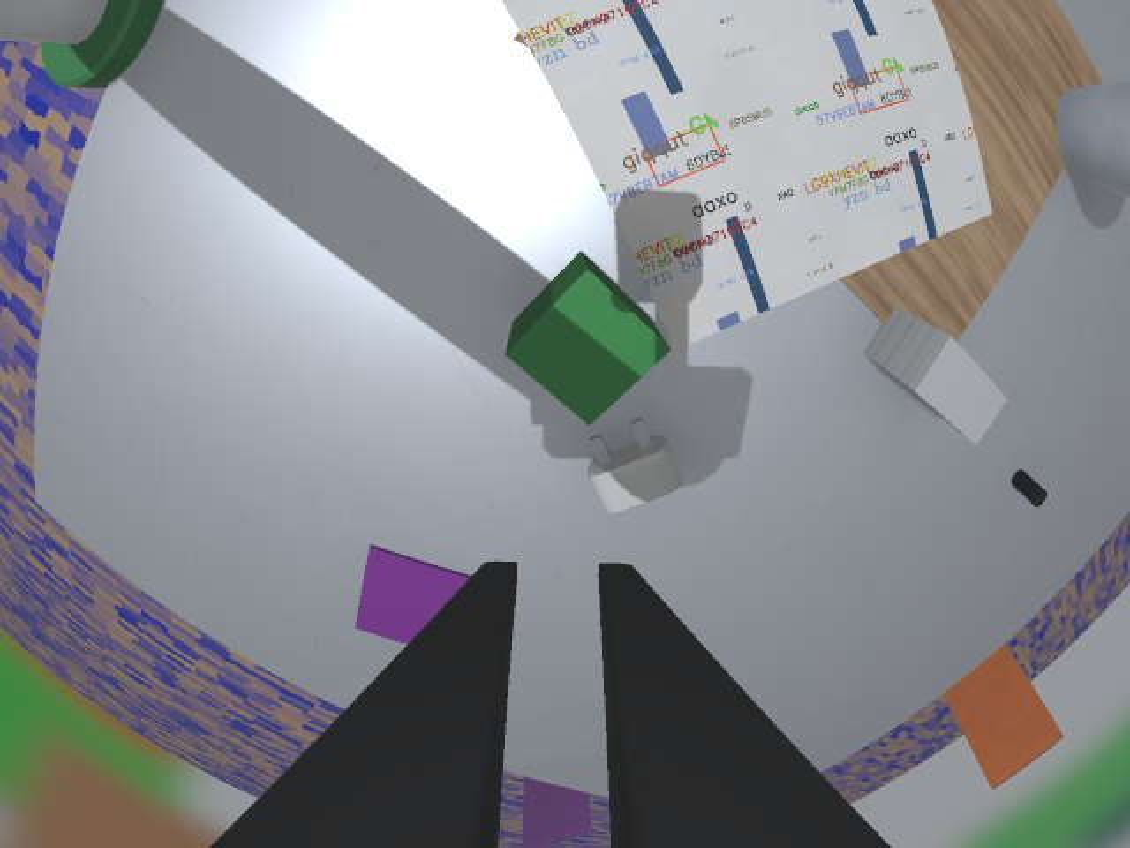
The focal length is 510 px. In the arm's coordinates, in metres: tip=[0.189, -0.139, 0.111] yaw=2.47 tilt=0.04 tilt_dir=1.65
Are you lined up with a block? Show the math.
Block: pixel (585, 340)
Where the gripper would land: (553, 359)
Offset right in the image ≈ 0.012 m
Offset up in the image ≈ 0.008 m
Image right, in the arm's axes = (cos(yaw), sin(yaw)) = (cos(2.47), sin(2.47)) = (-0.783, 0.622)
Image up, in the arm's axes = (-sin(yaw), cos(yaw)) = (-0.622, -0.783)
Move = offset right × image right + offset up × image up = 0.012 × (-0.783, 0.622) + 0.008 × (-0.622, -0.783) = (-0.014, 0.001) m
Target = tip + move = (0.189, -0.139) + (-0.014, 0.001) = (0.175, -0.138) m
Distance to move = √((-0.014)² + 0.001²) = 0.014 m
Lined up (within 0.02 m)? 0.014 < 0.02, so yes
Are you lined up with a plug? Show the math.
Plug: pixel (632, 470)
Where the gripper would land: (553, 359)
Offset right in the image ≈ 0.039 m
Offset up in the image ≈ -0.066 m
Image right, in the arm's axes = (cos(yaw), sin(yaw)) = (cos(2.47), sin(2.47)) = (-0.783, 0.622)
Image up, in the arm's axes = (-sin(yaw), cos(yaw)) = (-0.622, -0.783)
Move = offset right × image right + offset up × image up = 0.039 × (-0.783, 0.622) + (-0.066) × (-0.622, -0.783) = (0.011, 0.076) m
Target = tip + move = (0.189, -0.139) + (0.011, 0.076) = (0.200, -0.063) m
Distance to move = √(0.011² + 0.076²) = 0.077 m
Lined up (within 0.02 m)? 0.077 ≥ 0.02, so no
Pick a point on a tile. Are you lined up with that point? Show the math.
Tile: pixel (403, 594)
Where the gripper would land: (553, 359)
Offset right in the image ≈ -0.098 m
Offset up in the image ≈ -0.177 m
Image right, in the arm's axes = (cos(yaw), sin(yaw)) = (cos(2.47), sin(2.47)) = (-0.783, 0.622)
Image up, in the arm's axes = (-sin(yaw), cos(yaw)) = (-0.622, -0.783)
Move = offset right × image right + offset up × image up = -0.098 × (-0.783, 0.622) + (-0.177) × (-0.622, -0.783) = (0.187, 0.078) m
Target = tip + move = (0.189, -0.139) + (0.187, 0.078) = (0.376, -0.061) m
Distance to move = √(0.187² + 0.078²) = 0.203 m
Lined up (within 0.02 m)? 0.203 ≥ 0.02, so no
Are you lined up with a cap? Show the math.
Cap: pixel (1028, 488)
Where the gripper would land: (553, 359)
Offset right in the image ≈ 0.358 m
Offset up in the image ≈ -0.095 m
Image right, in the arm's axes = (cos(yaw), sin(yaw)) = (cos(2.47), sin(2.47)) = (-0.783, 0.622)
Image up, in the arm's axes = (-sin(yaw), cos(yaw)) = (-0.622, -0.783)
Move = offset right × image right + offset up × image up = 0.358 × (-0.783, 0.622) + (-0.095) × (-0.622, -0.783) = (-0.221, 0.297) m
Target = tip + move = (0.189, -0.139) + (-0.221, 0.297) = (-0.032, 0.158) m
Distance to move = √((-0.221)² + 0.297²) = 0.370 m
Lined up (within 0.02 m)? 0.370 ≥ 0.02, so no
